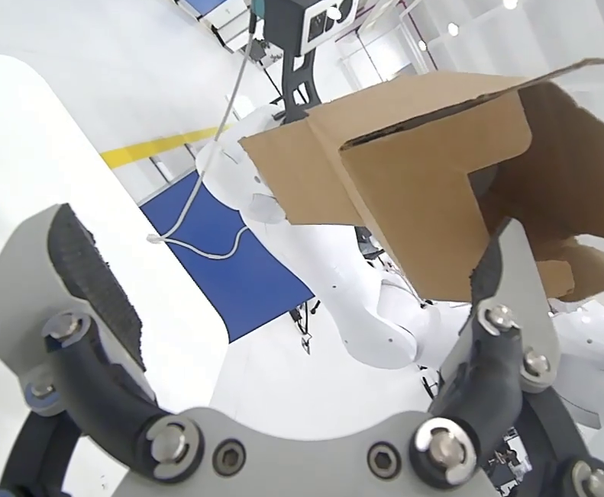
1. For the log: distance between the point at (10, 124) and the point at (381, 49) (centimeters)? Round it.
772 cm
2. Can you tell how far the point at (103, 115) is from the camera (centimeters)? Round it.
207 cm
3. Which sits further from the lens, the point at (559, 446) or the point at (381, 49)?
the point at (381, 49)
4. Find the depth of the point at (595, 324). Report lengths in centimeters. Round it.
46 cm
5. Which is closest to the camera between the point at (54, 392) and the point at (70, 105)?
the point at (54, 392)
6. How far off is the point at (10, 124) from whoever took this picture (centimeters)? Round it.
46 cm
